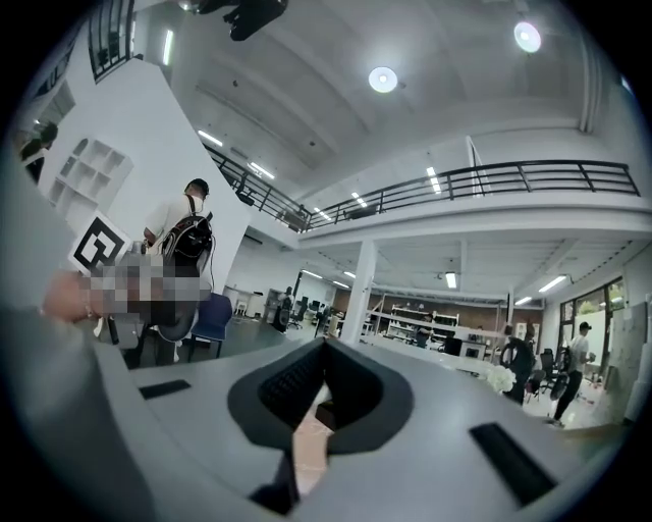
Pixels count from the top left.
> The spot at pixel (219, 296) — depth?
approximately 6.0 feet
> Could you work out the distance between the spot at pixel (265, 251) and the spot at pixel (400, 247)?
approximately 14.0 feet
> For this photo, is the spot at pixel (371, 134) or the spot at pixel (197, 324) closer to the camera?
the spot at pixel (197, 324)
